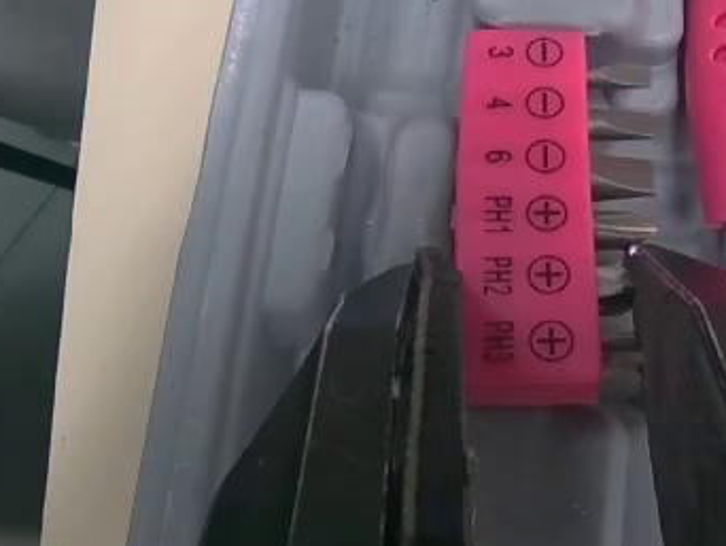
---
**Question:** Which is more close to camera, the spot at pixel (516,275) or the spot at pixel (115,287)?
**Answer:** It's the spot at pixel (516,275).

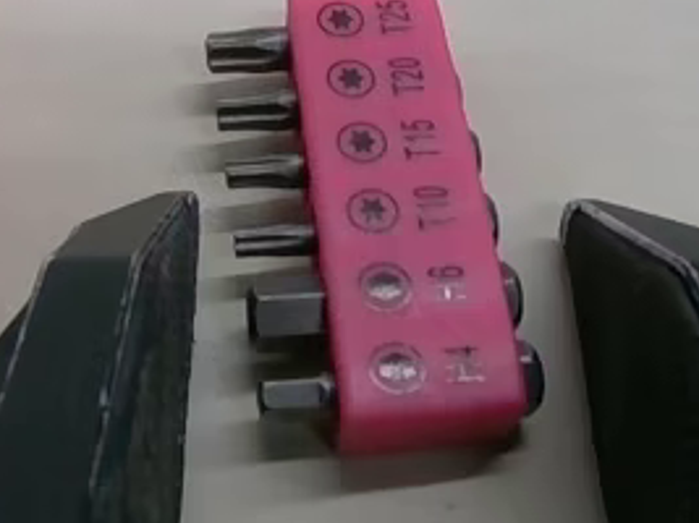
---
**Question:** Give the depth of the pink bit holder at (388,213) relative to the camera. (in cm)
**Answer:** Roughly 9.8cm.

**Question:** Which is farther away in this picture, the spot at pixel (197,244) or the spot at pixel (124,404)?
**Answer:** The spot at pixel (197,244) is the farther one.

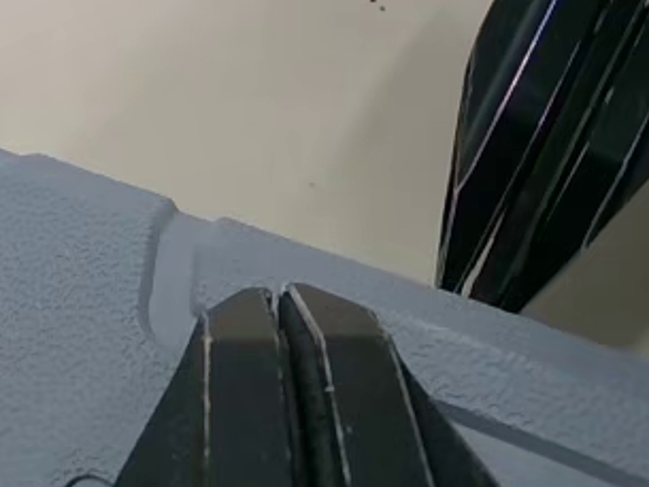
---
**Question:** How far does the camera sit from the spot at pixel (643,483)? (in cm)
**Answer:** Looks like 8.8cm.

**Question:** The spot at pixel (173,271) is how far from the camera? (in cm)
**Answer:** It's about 11.1cm away.

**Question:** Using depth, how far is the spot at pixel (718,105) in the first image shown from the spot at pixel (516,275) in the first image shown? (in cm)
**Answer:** 3.4cm

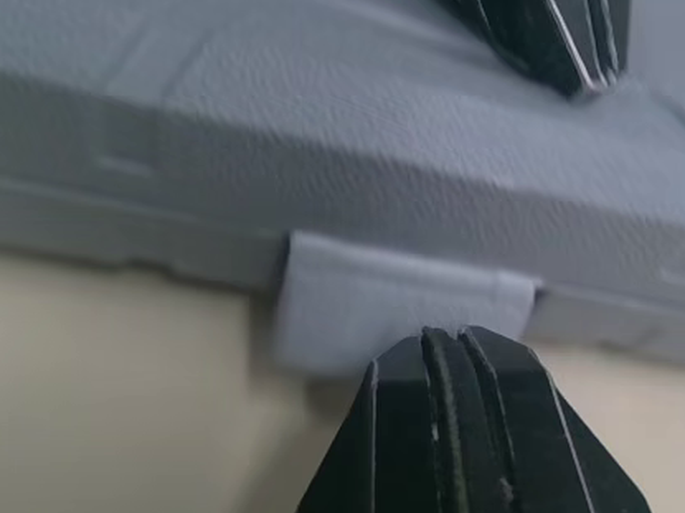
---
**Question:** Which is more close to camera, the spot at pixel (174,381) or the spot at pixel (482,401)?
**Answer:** Should be the spot at pixel (482,401).

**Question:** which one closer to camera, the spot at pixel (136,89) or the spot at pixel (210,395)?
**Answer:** The spot at pixel (136,89), I think.

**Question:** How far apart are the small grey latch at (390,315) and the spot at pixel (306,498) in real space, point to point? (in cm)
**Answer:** It comes to 3.5cm.

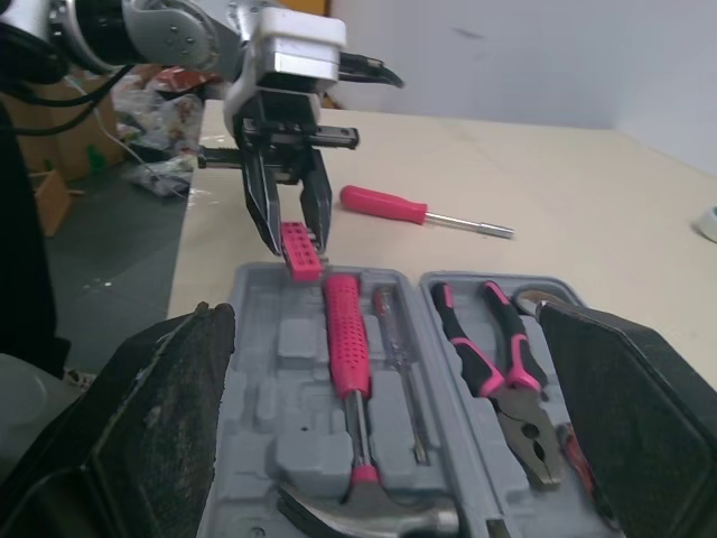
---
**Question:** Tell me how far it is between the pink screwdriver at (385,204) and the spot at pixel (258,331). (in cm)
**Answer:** Best guess: 20.0cm.

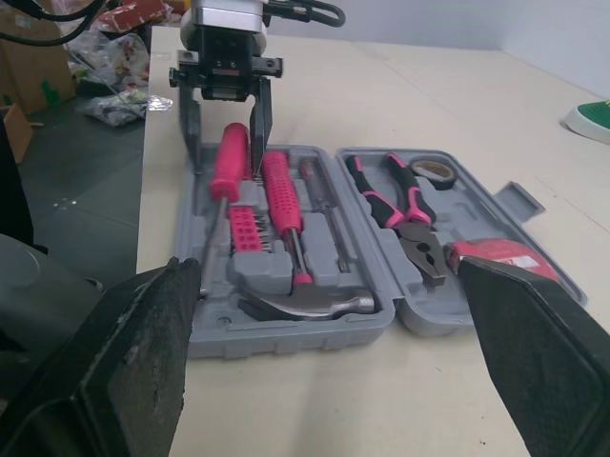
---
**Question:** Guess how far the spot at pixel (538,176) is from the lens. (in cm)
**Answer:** Approximately 39.0cm.

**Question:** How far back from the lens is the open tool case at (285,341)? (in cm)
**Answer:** 19.0cm or so.

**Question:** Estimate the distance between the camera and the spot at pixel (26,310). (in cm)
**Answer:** I'd estimate 36.5cm.

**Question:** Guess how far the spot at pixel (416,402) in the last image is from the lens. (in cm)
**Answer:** The depth is 18.6cm.

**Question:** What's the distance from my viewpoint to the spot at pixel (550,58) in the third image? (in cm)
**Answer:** It's 13.3cm away.

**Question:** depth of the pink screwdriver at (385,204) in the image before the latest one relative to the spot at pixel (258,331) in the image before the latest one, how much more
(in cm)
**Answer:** The pink screwdriver at (385,204) in the image before the latest one is 15.2cm farther back.

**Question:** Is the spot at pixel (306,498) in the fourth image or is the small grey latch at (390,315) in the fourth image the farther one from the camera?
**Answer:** That's the small grey latch at (390,315) in the fourth image.

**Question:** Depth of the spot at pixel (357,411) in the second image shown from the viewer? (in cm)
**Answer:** 8.6cm, roughly.

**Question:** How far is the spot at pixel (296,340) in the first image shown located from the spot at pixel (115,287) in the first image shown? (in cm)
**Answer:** Roughly 3.5cm.

